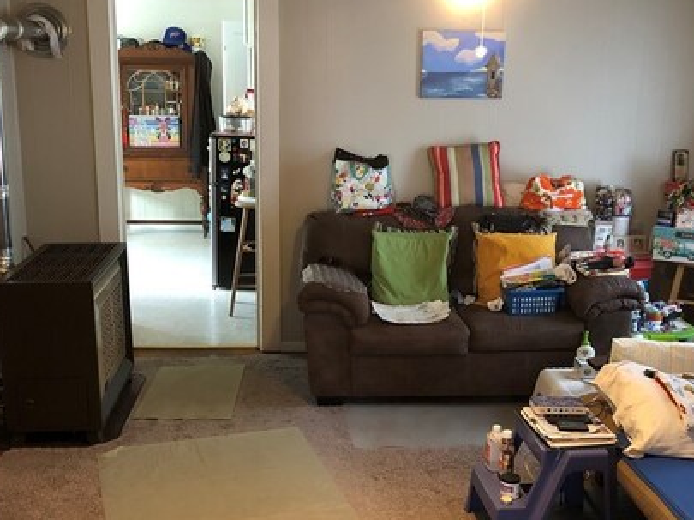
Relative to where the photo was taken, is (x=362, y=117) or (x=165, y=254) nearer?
(x=362, y=117)

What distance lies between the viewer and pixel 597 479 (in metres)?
3.24

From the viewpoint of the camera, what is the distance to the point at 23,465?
3.50m

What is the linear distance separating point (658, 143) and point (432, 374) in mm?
2053

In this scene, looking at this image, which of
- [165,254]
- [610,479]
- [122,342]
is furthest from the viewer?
[165,254]

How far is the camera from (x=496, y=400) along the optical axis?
4320mm

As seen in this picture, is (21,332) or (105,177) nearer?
(21,332)

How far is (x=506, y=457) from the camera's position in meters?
3.01

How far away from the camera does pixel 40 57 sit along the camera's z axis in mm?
4584

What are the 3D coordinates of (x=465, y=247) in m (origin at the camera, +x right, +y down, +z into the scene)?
(0.64, -0.06, 4.67)

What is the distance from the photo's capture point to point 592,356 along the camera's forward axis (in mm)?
3727

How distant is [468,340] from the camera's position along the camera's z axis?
4.13 meters

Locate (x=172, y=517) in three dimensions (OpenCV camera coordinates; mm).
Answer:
(-645, 948, 3111)

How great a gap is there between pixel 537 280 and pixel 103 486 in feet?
7.50

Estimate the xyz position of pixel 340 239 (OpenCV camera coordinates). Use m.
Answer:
(-0.04, -0.11, 4.64)

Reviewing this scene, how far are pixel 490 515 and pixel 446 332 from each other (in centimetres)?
133

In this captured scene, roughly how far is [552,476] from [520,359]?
1.43 metres

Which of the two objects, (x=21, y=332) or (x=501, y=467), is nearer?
(x=501, y=467)

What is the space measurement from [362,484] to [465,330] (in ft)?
3.49

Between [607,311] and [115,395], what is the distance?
7.86 feet

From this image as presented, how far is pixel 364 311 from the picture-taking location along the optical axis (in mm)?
4080

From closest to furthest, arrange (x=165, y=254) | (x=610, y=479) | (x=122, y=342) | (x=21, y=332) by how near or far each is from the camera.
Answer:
1. (x=610, y=479)
2. (x=21, y=332)
3. (x=122, y=342)
4. (x=165, y=254)

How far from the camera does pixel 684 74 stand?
4.95 metres
